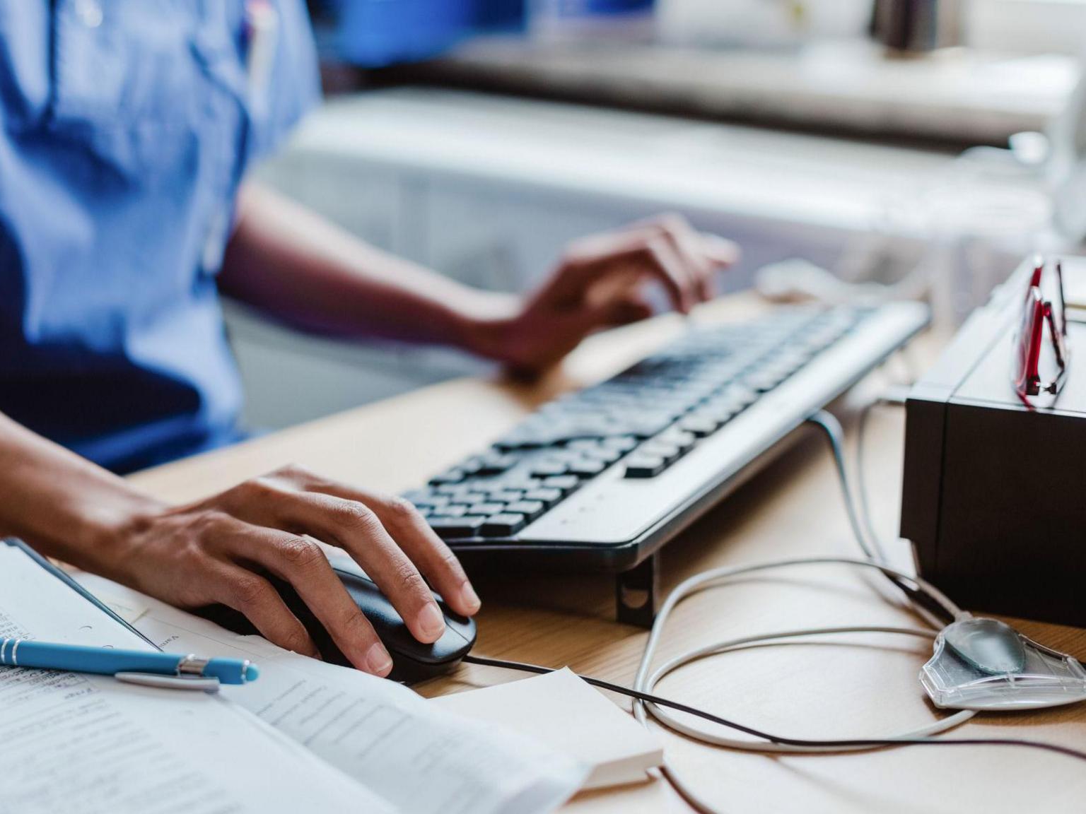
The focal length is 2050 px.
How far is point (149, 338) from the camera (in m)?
1.38
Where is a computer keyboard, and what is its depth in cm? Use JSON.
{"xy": [656, 438], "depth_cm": 109.3}
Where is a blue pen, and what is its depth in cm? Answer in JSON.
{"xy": [99, 662], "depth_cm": 86.0}
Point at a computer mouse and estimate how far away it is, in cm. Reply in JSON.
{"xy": [378, 615], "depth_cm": 91.1}
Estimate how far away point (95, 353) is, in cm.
132.5
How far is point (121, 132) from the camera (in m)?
1.31
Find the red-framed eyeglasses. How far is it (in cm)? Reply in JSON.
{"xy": [1038, 331], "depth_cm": 96.5}
